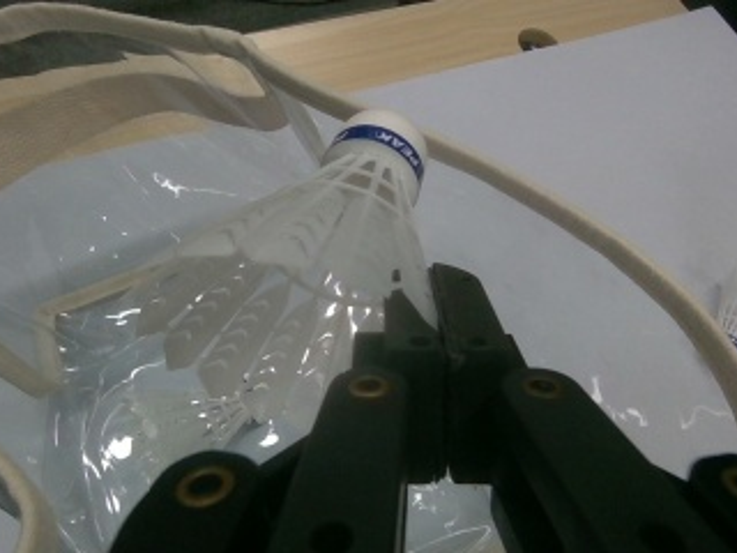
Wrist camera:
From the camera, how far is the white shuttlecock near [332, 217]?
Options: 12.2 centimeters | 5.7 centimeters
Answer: 12.2 centimeters
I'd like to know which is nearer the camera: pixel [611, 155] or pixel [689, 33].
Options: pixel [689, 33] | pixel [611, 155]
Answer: pixel [611, 155]
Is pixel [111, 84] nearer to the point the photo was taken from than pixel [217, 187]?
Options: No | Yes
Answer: Yes
